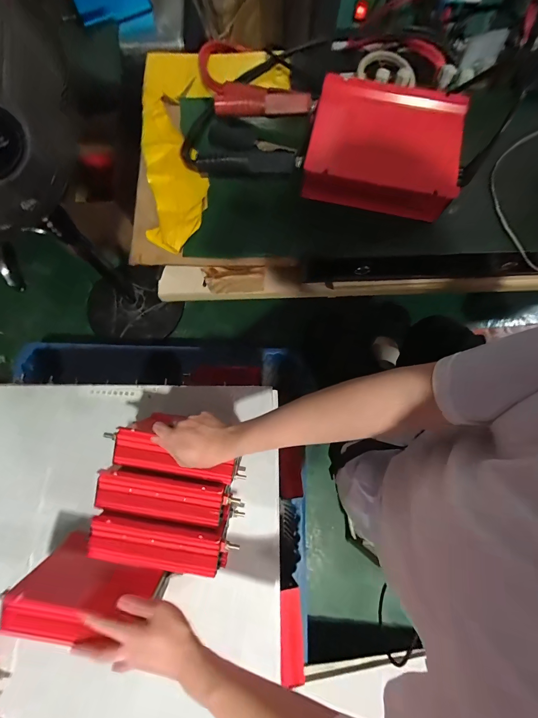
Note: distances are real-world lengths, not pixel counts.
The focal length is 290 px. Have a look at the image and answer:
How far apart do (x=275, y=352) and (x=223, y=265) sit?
2.084 feet

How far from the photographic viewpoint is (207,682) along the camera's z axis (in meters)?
0.358

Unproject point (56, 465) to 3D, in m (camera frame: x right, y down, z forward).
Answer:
(-0.449, 0.225, 0.622)

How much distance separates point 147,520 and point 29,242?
4.305ft

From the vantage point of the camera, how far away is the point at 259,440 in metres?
0.428

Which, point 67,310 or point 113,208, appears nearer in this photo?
point 113,208

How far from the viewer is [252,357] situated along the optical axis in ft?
3.364

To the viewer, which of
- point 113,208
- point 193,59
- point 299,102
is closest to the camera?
point 299,102

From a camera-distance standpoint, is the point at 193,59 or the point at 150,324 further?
the point at 150,324

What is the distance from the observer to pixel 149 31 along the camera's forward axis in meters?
0.696

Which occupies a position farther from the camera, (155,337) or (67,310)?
(67,310)

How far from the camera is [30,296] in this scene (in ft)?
4.176

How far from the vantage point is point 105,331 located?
120.4 centimetres

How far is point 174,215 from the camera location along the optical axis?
0.430 meters

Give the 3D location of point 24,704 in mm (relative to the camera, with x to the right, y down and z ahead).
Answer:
(-428, 606, 516)

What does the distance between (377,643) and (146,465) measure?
944 millimetres

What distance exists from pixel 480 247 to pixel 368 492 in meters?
0.419

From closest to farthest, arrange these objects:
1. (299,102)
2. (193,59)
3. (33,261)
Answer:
(299,102) → (193,59) → (33,261)

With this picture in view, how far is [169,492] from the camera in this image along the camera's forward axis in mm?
480

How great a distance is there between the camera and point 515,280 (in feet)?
1.679

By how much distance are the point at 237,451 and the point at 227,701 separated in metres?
0.277

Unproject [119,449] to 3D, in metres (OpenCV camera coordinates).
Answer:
(-0.253, 0.154, 0.498)
